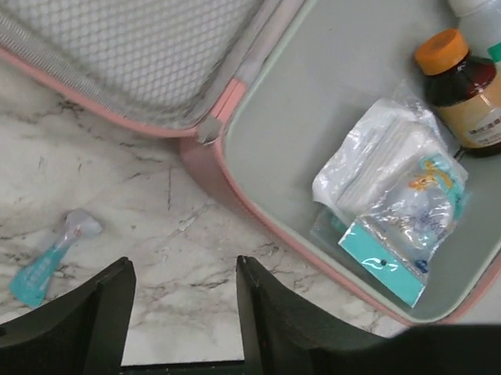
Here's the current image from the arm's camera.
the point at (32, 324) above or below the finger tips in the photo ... Below
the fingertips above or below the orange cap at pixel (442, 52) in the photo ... Below
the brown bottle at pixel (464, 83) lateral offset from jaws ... Right 7.6 inches
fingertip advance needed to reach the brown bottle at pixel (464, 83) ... 6.0 inches
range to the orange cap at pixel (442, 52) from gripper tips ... 9.4 inches
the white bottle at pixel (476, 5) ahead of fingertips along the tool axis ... 7.5 inches
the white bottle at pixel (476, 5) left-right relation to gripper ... Right
